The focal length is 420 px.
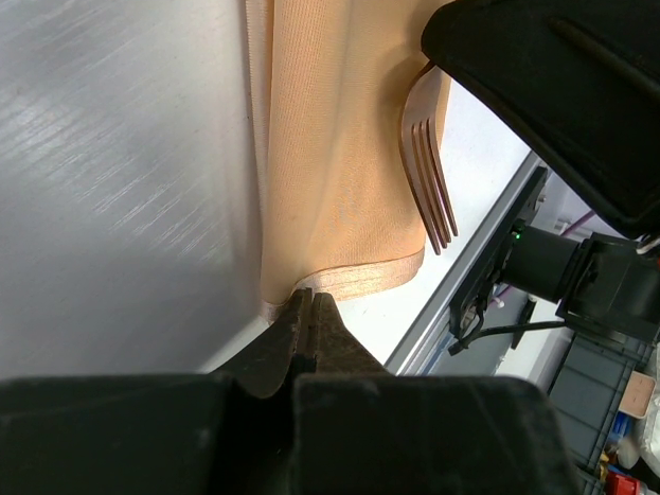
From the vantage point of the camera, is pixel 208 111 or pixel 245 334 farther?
pixel 245 334

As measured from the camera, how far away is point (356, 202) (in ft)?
0.509

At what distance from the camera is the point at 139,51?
0.269 feet

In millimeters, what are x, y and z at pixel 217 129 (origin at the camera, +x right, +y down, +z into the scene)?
(-28, -29, 104)

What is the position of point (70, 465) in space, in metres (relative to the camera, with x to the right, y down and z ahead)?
(-0.019, 0.016, 0.030)

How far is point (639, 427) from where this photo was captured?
1992mm

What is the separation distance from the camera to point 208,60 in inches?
3.73

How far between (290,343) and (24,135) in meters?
0.065

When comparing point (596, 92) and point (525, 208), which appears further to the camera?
point (525, 208)

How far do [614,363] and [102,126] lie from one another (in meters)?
2.722

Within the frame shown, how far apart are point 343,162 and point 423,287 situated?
6.42 inches

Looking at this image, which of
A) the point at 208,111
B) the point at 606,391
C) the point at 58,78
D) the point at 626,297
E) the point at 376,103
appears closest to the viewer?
the point at 58,78

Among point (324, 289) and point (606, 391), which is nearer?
point (324, 289)

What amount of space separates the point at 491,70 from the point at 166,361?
11.8 cm

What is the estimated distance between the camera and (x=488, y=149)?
28.6 centimetres

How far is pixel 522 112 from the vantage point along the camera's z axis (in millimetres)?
100

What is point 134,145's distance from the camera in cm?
8.8

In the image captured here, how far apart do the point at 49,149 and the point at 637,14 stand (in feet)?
0.394

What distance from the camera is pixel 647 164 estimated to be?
0.283 ft

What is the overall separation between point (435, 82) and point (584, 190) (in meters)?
0.072

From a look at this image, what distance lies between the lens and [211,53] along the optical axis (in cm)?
9.5

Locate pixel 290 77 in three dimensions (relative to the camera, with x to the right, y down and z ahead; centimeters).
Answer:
(-1.0, -4.4, 10.8)

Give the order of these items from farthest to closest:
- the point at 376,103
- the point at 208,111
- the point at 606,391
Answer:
the point at 606,391, the point at 376,103, the point at 208,111
